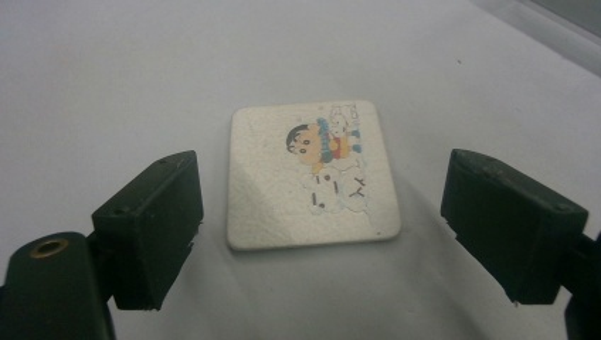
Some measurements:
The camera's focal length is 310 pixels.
Hey, how wide's the card at (313, 196)? (in millimeters) Tell me briefly.
About 55 mm across.
